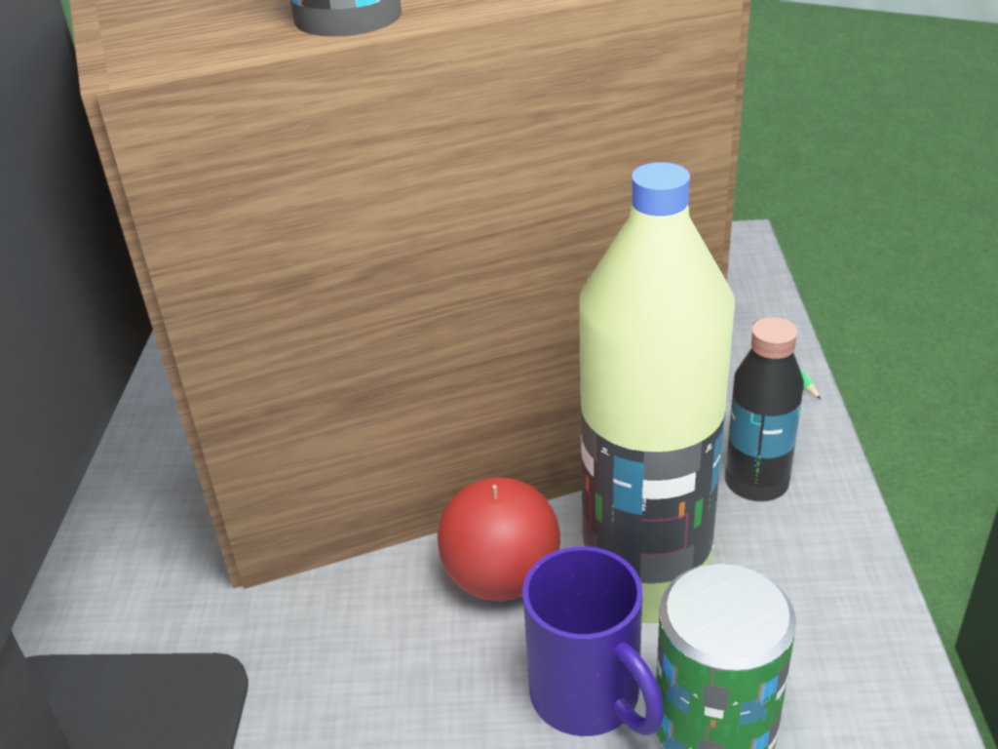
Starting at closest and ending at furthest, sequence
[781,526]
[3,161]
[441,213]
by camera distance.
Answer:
[3,161] < [441,213] < [781,526]

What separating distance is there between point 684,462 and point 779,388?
0.143 m

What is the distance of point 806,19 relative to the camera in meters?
3.520

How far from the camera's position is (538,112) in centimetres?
64.4

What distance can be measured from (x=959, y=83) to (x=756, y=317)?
245.3 cm

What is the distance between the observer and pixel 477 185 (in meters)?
0.658

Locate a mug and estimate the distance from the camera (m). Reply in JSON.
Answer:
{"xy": [588, 665], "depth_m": 0.631}

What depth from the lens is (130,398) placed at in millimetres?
965

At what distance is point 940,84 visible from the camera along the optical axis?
308.8cm

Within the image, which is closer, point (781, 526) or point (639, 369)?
point (639, 369)

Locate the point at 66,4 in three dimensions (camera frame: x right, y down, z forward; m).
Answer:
(-1.590, -1.360, 4.051)

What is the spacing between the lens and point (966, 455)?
1.907 metres

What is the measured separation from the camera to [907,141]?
282.9cm

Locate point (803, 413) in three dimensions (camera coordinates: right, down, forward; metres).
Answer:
(0.249, 0.031, 0.899)

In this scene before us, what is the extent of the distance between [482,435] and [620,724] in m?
0.216

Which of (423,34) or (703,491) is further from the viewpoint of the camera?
(703,491)

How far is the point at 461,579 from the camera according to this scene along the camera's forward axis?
2.398 feet

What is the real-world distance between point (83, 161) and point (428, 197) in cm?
21.5
